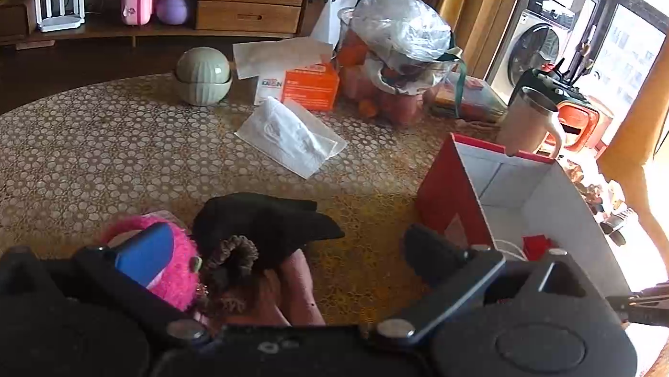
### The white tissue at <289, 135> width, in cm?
Maybe 12.4 centimeters.

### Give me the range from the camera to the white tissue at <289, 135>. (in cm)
The depth is 49.4 centimeters.

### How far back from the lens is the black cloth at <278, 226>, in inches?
About 12.4 inches.

